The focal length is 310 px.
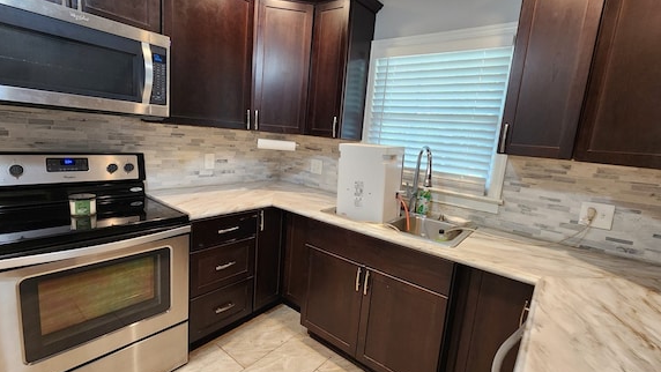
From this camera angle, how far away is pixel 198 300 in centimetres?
181

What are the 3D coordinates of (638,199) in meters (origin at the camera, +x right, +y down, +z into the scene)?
(1.45, 0.06, 1.48)

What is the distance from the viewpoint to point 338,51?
211 centimetres

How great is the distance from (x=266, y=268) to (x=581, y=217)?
74.5 inches

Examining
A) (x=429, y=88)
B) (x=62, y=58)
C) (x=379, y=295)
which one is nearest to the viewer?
(x=62, y=58)

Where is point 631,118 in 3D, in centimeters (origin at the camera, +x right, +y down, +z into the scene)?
(117, -26, 123)

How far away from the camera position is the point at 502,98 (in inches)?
71.3

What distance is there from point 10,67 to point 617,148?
7.82 feet

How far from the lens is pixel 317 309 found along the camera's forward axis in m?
2.00

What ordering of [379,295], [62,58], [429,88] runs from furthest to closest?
[429,88] → [379,295] → [62,58]

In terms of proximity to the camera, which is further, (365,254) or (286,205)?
(286,205)

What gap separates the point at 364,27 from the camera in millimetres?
2157

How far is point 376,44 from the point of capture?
224 centimetres

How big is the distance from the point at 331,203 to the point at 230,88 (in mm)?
1033

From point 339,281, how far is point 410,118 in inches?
46.9

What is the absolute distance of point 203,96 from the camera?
1946 mm

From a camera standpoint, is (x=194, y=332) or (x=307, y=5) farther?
(x=307, y=5)

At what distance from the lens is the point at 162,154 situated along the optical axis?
6.92ft

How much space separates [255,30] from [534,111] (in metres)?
1.76

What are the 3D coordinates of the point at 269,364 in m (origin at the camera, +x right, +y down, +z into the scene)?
(-0.36, 1.06, 1.84)

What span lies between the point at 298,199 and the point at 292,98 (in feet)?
2.40

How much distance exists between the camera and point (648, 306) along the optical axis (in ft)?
3.47

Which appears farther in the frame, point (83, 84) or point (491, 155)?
point (491, 155)
